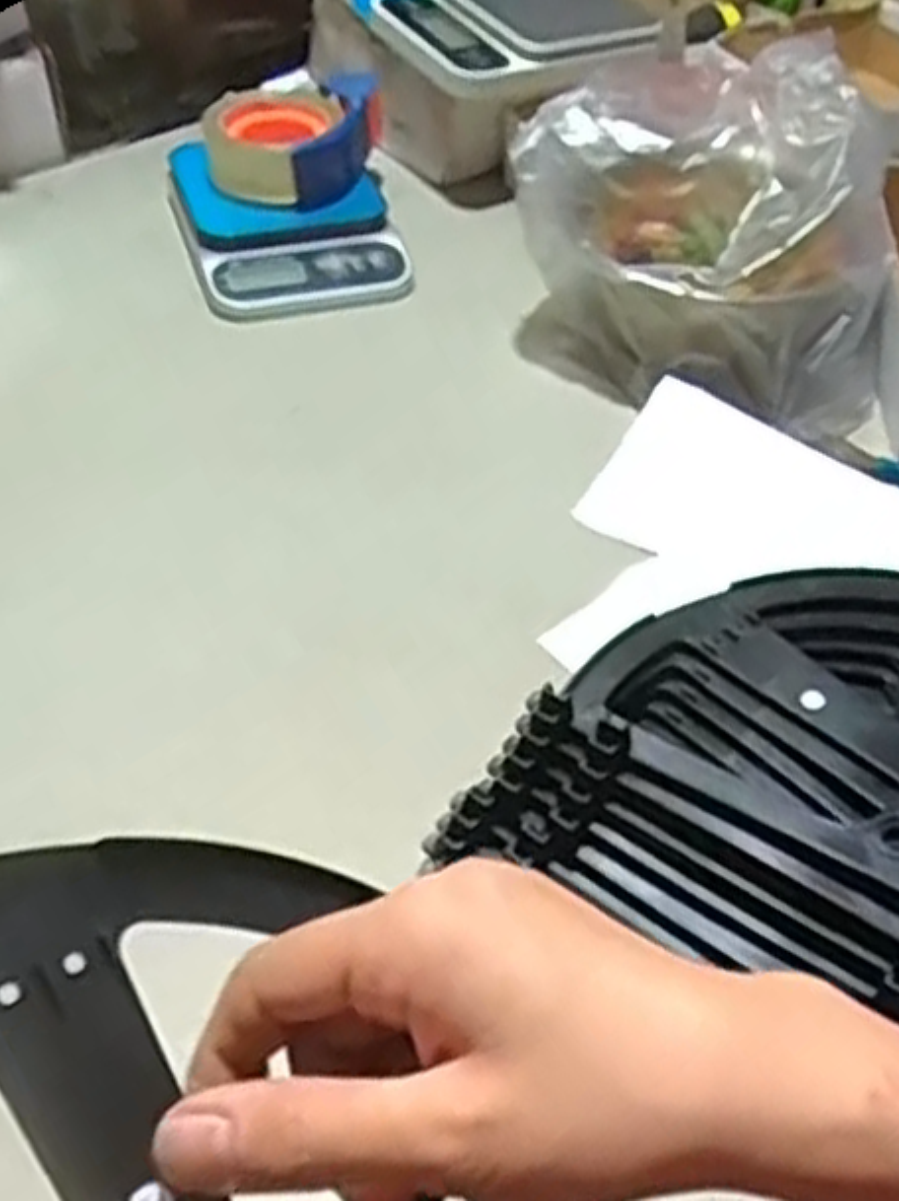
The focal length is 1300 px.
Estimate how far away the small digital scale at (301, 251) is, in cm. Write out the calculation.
Opposite edges: (179, 233), (398, 234)
Real span ~ 16.3 cm
Apparent span = sqrt((398 - 179)**2 + (234 - 233)**2) = 219 px
Depth = focal length * real span / apparent span = 1300 * 16.3 / 219 = 96.8 cm
